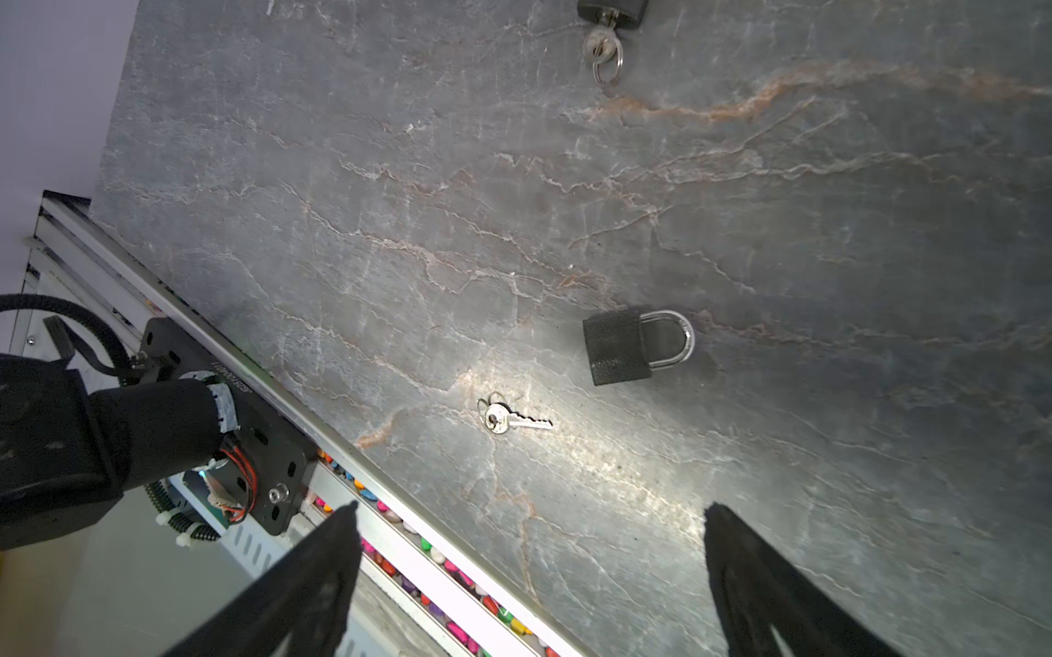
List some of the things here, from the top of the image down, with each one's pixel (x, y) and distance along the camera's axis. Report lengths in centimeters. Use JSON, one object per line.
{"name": "silver key", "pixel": [600, 45], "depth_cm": 19.2}
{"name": "black padlock", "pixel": [615, 346], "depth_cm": 18.0}
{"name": "silver key", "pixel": [498, 418], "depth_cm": 21.2}

